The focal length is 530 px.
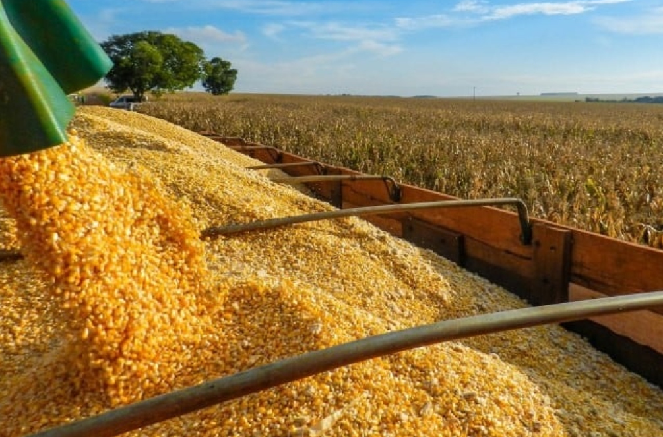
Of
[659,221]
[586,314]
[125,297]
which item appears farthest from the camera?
[659,221]

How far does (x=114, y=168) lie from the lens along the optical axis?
1.71 meters

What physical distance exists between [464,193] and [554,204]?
3.27 ft

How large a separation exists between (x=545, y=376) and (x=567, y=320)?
3.71 feet

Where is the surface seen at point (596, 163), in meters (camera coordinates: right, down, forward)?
(2.93, -0.61, 5.99)

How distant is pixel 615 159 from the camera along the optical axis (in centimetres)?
629

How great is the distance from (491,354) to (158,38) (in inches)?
2073

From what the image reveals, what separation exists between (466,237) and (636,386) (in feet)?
4.07

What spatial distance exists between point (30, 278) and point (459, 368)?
1.82 m

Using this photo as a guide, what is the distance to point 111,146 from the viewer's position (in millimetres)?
3999

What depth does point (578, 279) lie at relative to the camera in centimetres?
248

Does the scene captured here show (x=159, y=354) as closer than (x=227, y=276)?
Yes

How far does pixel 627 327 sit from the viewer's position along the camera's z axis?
89.2 inches

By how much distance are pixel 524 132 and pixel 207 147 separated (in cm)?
947

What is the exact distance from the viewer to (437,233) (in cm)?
338

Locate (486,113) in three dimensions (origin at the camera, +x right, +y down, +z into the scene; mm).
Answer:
(7069, -4827, 24542)

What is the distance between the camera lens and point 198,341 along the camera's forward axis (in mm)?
1668

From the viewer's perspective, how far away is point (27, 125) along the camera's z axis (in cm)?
89

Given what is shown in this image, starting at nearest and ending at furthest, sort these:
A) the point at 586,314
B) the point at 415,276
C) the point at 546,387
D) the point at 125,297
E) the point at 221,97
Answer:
the point at 586,314, the point at 125,297, the point at 546,387, the point at 415,276, the point at 221,97

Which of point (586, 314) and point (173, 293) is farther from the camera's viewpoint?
point (173, 293)

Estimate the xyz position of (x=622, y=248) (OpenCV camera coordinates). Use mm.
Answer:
(1217, 127, 2278)

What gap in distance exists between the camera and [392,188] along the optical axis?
379 cm
